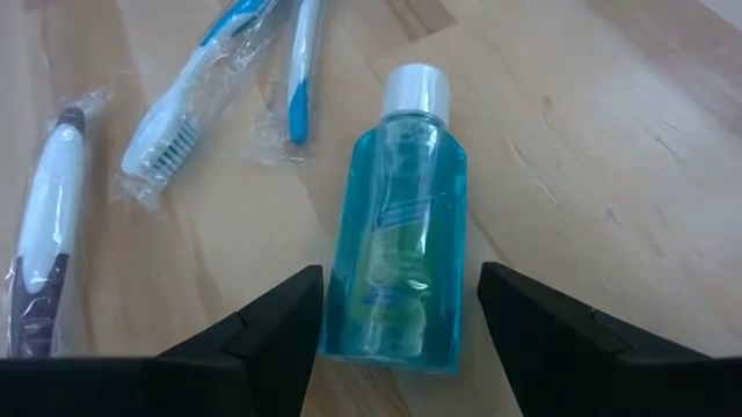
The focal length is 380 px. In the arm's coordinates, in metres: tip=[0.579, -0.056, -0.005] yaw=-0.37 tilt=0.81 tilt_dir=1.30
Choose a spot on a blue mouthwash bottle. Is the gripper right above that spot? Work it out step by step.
Blue mouthwash bottle: pixel (394, 250)
Going straight down, the gripper lands at: (408, 277)
Offset right in the image ≈ -0.003 m
Offset up in the image ≈ 0.002 m
Image right, in the arm's axes = (cos(yaw), sin(yaw)) = (cos(-0.37), sin(-0.37)) = (0.932, -0.362)
Image up, in the arm's axes = (-sin(yaw), cos(yaw)) = (0.362, 0.932)
Move = offset right × image right + offset up × image up = -0.003 × (0.932, -0.362) + 0.002 × (0.362, 0.932) = (-0.002, 0.003) m
New position = tip + move = (0.579, -0.056) + (-0.002, 0.003) = (0.577, -0.053) m
Distance to move = √((-0.002)² + 0.003²) = 0.004 m
Lined up (within 0.02 m)? 0.004 < 0.02, so yes
